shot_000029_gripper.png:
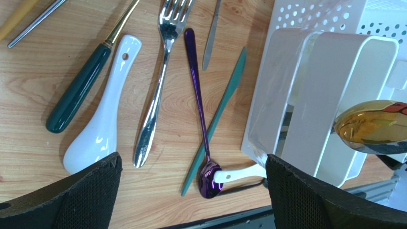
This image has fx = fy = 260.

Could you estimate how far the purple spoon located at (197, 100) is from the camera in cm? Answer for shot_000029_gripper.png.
28.5 cm
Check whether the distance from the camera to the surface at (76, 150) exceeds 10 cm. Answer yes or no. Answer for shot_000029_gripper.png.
yes
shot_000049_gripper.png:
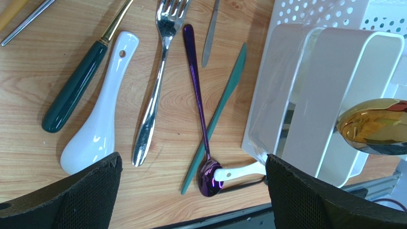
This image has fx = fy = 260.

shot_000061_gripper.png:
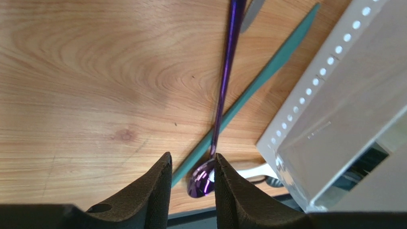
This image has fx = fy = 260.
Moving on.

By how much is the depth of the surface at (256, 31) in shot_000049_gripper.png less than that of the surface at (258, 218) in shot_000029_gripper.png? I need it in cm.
14.4 cm
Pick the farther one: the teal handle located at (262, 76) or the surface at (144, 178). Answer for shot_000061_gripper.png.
the teal handle located at (262, 76)
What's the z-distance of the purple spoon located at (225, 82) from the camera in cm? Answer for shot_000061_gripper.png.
17.9 cm
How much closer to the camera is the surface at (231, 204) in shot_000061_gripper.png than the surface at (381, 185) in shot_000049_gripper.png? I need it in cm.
64.1 cm
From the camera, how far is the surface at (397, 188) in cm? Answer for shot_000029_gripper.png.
79.2 cm
